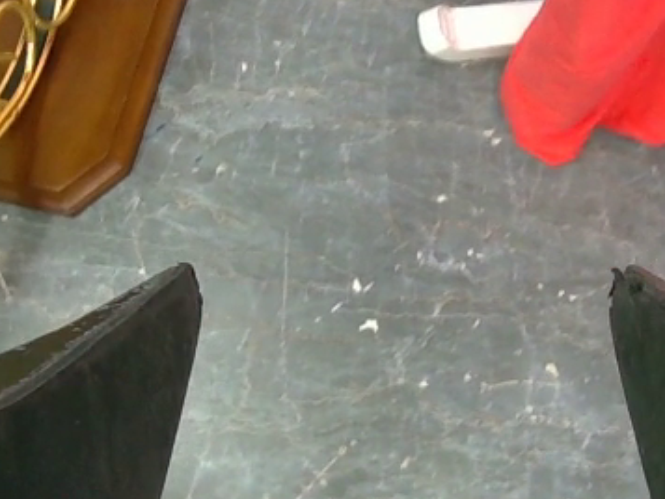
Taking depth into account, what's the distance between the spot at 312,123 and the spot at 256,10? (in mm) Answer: It's about 88 millimetres.
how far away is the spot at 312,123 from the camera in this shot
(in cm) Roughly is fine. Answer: Roughly 46 centimetres.
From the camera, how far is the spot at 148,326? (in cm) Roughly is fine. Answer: Close to 13 centimetres.
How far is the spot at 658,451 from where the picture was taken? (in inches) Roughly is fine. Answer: I'd estimate 5 inches.
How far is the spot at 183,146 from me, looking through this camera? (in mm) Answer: Maybe 460 millimetres.
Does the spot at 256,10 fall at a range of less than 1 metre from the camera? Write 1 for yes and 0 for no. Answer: 1
